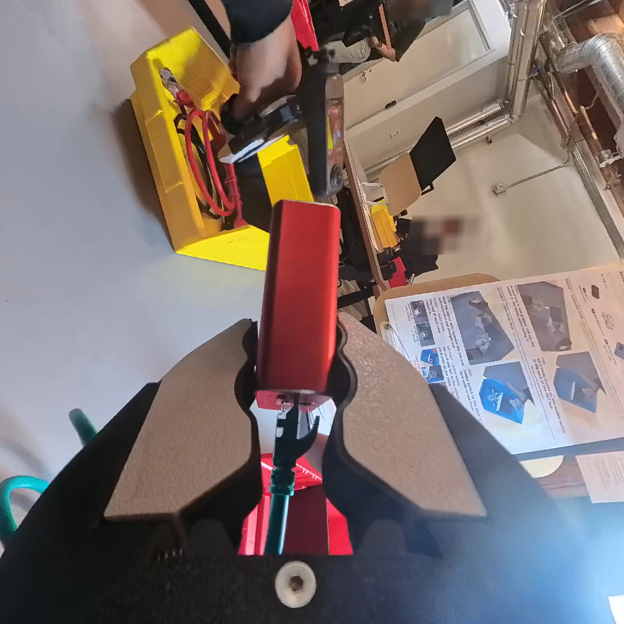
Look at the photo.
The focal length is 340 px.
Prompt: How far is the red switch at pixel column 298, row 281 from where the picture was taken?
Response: That's 4.2 in.

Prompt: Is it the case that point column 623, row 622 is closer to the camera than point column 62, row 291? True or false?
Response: False

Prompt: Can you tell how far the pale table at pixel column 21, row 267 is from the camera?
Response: About 9.1 in from the camera.

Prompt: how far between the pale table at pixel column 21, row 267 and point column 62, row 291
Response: ~1.1 in

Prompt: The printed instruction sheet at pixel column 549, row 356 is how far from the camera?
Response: The camera is 22.6 in from the printed instruction sheet at pixel column 549, row 356.

